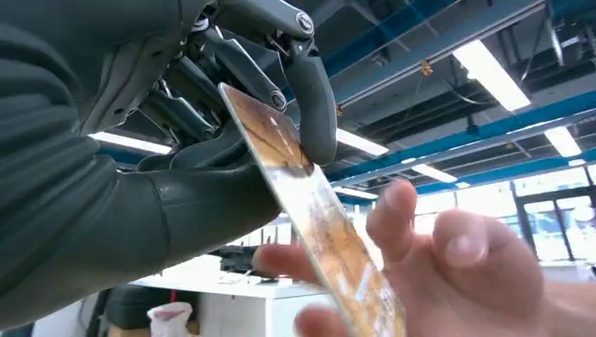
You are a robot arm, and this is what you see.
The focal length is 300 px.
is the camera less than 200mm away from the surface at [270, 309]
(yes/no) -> No
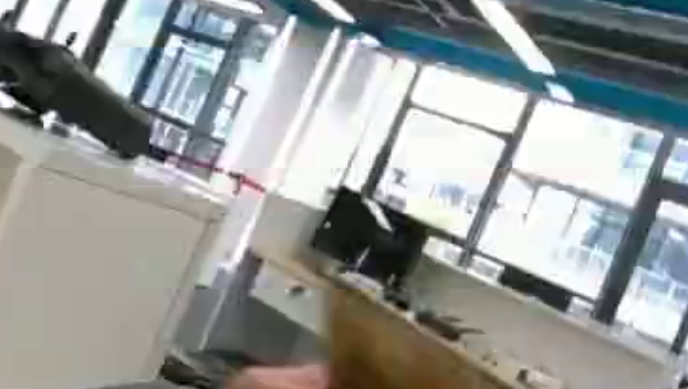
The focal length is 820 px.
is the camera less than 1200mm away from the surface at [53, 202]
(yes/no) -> Yes
